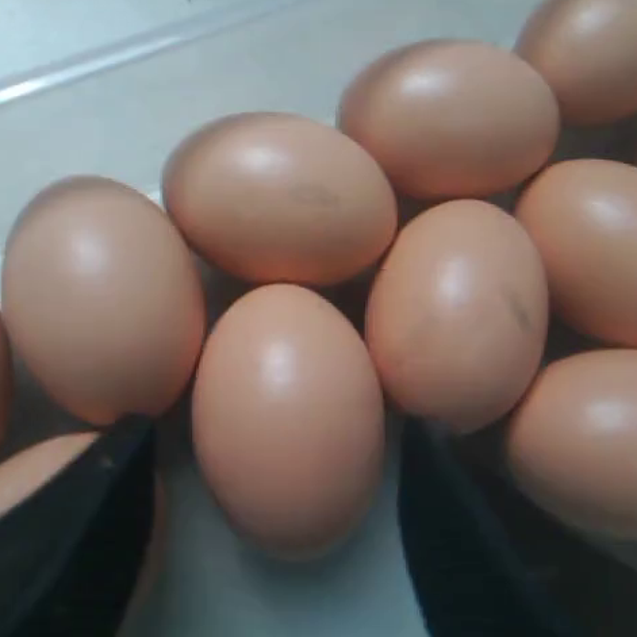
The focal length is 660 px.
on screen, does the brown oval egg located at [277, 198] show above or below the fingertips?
The brown oval egg located at [277, 198] appears above the fingertips in the photo.
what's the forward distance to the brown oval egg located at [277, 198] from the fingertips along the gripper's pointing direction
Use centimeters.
Still 4.7 centimeters.
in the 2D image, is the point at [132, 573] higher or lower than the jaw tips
The point at [132, 573] is lower in the 2D image.
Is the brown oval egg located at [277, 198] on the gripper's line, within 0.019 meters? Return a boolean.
false
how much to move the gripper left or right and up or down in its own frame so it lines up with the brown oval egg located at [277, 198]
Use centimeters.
Shift 0.1 centimeters left and 3.7 centimeters up.
